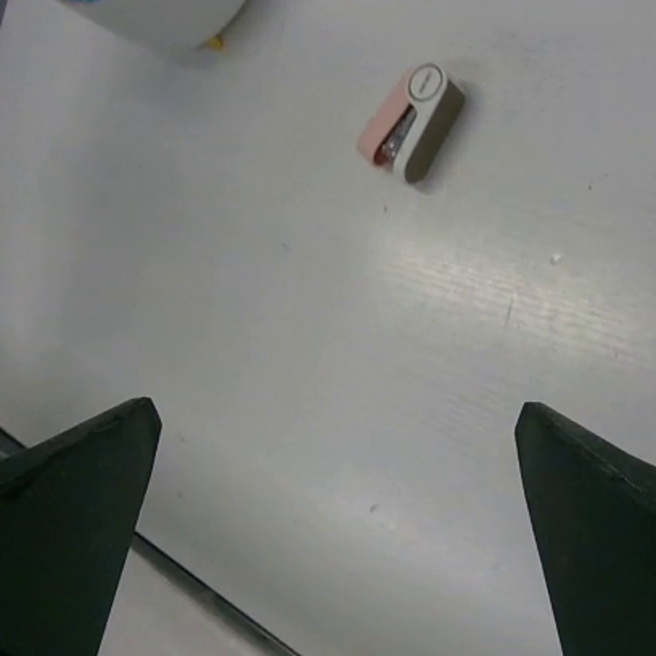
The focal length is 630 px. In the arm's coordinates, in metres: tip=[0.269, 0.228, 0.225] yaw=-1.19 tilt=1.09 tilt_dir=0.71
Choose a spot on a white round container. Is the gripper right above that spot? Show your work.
White round container: at (177, 0)
Going straight down, the gripper lands at: (564, 415)
Gap right in the image ≈ -0.215 m
Gap up in the image ≈ 0.264 m
Image right, in the arm's axes = (cos(yaw), sin(yaw)) = (cos(-1.19), sin(-1.19)) = (0.372, -0.928)
Image up, in the arm's axes = (-sin(yaw), cos(yaw)) = (0.928, 0.372)
Move = gap right × image right + gap up × image up = -0.215 × (0.372, -0.928) + 0.264 × (0.928, 0.372) = (0.165, 0.298) m
Target = tip + move = (0.269, 0.228) + (0.165, 0.298) = (0.434, 0.526) m
Length of the move = √(0.165² + 0.298²) = 0.341 m
Lined up (within 0.02 m)? 0.341 ≥ 0.02, so no
